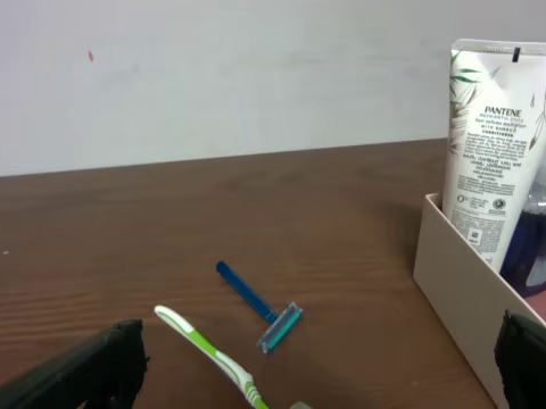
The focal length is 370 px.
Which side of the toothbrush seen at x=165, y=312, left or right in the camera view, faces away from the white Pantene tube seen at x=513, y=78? left
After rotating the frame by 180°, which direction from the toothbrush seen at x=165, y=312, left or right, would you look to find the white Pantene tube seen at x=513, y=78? left
